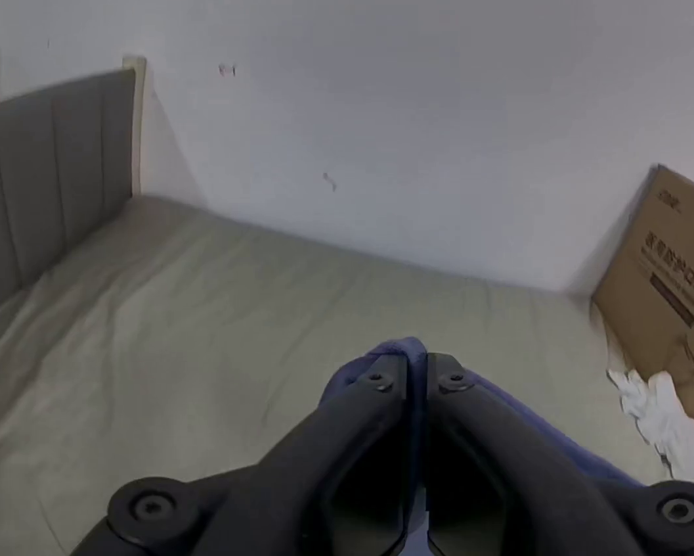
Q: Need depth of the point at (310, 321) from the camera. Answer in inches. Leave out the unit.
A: 30.8
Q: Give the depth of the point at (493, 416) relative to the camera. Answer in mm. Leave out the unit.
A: 78
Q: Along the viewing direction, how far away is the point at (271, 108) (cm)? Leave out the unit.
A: 87.5
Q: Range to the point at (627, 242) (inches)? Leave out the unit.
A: 36.6
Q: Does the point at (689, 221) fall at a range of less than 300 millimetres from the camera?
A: No.
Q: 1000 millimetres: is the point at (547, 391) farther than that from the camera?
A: No.
